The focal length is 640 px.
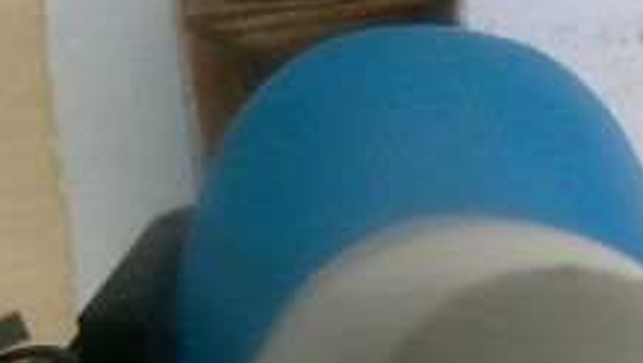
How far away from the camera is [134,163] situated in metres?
0.418

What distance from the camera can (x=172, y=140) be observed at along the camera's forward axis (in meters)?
0.415

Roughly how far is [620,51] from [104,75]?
325mm

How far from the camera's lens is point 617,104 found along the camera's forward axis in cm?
39.3

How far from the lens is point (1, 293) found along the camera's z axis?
0.440m

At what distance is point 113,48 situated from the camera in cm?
41.7

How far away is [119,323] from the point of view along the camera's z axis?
8.4 cm

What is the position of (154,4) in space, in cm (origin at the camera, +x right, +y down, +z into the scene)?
(-10.6, -11.3, 41.4)

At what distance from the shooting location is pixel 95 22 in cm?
41.8

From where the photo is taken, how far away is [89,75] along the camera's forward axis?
41.9cm

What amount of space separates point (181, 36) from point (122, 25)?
196mm

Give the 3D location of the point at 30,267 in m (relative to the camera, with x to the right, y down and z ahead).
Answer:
(-0.198, 0.059, 0.437)

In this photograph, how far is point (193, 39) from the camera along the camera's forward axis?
0.250 meters

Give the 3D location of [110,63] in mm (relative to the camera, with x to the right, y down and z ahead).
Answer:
(-136, -76, 418)
